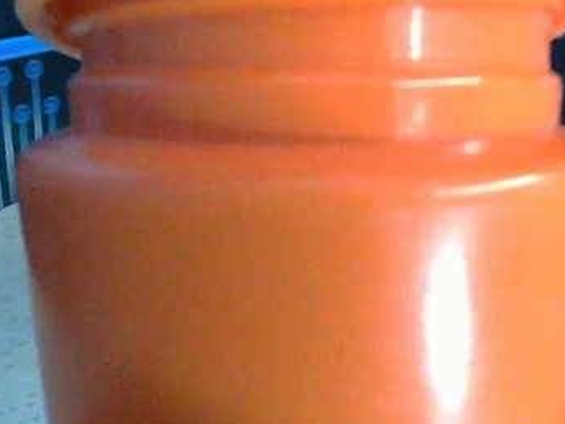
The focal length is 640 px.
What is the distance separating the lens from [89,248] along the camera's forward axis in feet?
0.161

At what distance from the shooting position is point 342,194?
0.043 meters

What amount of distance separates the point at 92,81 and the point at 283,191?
20 millimetres

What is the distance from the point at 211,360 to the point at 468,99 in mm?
27

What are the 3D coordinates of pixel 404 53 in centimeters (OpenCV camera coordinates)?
(0.9, -1.1, 4.6)

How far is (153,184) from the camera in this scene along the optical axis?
46mm

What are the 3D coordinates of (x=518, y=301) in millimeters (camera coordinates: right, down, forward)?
(18, 7, 47)

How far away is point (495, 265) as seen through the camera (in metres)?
0.046

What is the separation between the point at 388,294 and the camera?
0.145 ft

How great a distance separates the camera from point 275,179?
44 millimetres

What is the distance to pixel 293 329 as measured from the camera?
0.045m

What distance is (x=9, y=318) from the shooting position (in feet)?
1.566

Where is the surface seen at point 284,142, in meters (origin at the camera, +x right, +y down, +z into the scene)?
(0.000, -0.005, 0.046)

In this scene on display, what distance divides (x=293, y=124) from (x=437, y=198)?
0.037ft

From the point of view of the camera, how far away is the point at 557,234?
4.8 centimetres

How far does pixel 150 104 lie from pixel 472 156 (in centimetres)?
2.4
